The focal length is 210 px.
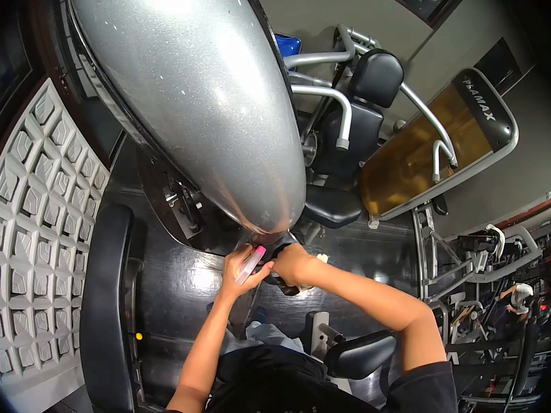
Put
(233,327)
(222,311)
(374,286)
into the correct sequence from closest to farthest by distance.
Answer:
1. (374,286)
2. (222,311)
3. (233,327)

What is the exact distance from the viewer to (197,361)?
0.306 m

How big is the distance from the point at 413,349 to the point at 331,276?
7.47 inches

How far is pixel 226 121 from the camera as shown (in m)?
0.126

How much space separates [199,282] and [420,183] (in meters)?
1.852

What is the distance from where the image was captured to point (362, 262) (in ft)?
5.351

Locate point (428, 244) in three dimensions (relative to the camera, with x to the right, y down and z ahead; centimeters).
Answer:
(151.5, 36.2, 166.2)

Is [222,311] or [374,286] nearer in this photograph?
[374,286]

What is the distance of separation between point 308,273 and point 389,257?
5.791 ft

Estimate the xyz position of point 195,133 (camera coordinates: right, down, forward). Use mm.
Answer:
(-53, -48, 126)

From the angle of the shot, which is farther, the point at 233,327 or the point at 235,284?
the point at 233,327

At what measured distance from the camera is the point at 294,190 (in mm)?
206

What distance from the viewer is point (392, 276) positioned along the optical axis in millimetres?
1698

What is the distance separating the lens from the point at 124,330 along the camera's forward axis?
655 millimetres

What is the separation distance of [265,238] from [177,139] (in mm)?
320

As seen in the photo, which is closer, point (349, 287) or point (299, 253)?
point (349, 287)

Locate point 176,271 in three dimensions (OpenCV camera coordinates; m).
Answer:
(-0.637, 0.421, 1.215)

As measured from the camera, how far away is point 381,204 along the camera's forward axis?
1.687 metres

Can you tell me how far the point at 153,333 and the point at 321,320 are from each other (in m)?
1.135

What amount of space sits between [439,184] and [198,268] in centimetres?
165.5

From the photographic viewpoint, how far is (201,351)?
322mm

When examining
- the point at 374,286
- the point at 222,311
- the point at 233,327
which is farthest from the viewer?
the point at 233,327

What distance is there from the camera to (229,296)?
1.303ft
